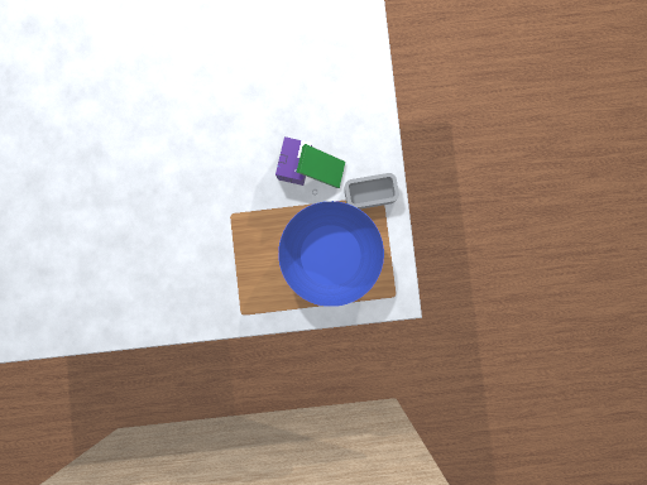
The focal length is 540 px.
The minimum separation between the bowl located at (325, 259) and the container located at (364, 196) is 0.011 metres.
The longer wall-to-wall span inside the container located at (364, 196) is 0.097 metres.
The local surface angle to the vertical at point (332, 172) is 48°.
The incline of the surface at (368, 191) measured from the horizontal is 0°.
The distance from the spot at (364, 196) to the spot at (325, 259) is 0.166 metres.
